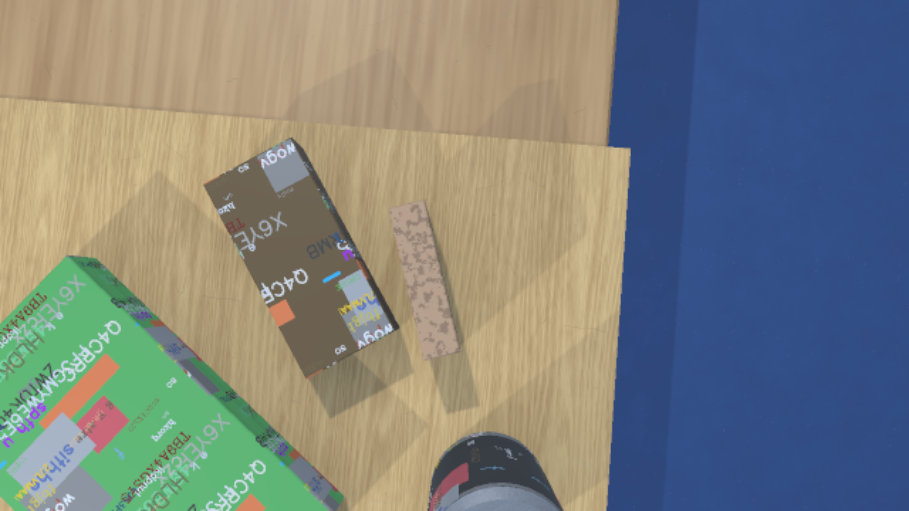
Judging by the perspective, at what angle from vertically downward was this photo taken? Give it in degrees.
Approx. 4°.

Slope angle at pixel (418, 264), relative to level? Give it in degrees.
Approx. 0°.

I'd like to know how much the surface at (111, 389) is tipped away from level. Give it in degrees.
Approx. 0°.

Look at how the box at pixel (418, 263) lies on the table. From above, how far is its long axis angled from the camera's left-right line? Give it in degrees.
Approx. 77°.

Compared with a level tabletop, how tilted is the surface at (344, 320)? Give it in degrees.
Approx. 0°.

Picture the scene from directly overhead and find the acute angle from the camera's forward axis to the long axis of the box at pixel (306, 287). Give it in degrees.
Approx. 29°.

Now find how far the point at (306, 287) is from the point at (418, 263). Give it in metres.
Approx. 0.06 m.

